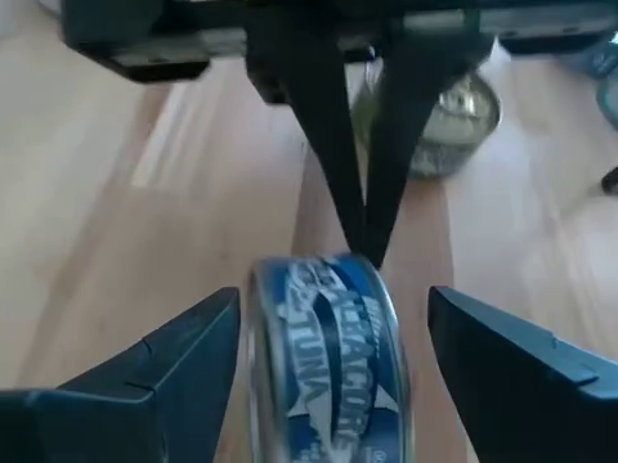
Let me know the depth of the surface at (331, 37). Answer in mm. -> approx. 123 mm
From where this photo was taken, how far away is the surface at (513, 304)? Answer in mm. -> approx. 223 mm
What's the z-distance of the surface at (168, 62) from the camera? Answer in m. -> approx. 0.152 m
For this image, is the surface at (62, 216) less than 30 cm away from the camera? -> yes
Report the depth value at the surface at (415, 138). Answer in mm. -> approx. 134 mm
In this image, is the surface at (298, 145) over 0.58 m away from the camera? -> no
